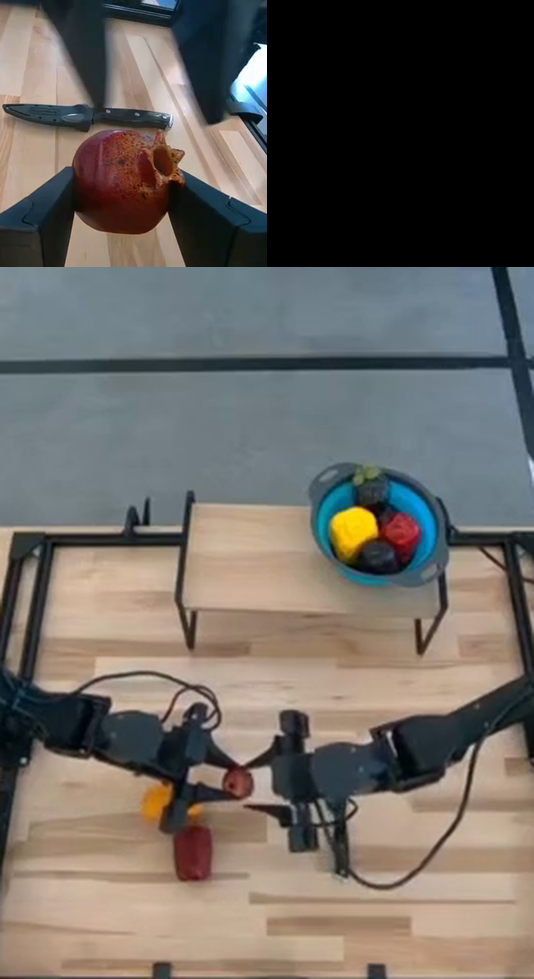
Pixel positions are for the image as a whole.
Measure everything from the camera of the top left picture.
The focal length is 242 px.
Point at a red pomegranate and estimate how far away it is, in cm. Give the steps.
Location: (122, 182)
Edge pixels: (75, 182), (184, 182)
Size in pixels = 184 - 75 = 109 px
Real size: about 4.0 cm
Depth = focal length * real size / size in pixels = 242 * 4.0 / 109 = 8.9 cm
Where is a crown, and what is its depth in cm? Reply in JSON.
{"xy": [166, 158], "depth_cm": 9.2}
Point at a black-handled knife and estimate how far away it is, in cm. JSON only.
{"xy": [86, 114], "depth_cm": 27.2}
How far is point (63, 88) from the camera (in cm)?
32.1
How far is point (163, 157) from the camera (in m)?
0.092
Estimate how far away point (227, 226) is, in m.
0.061
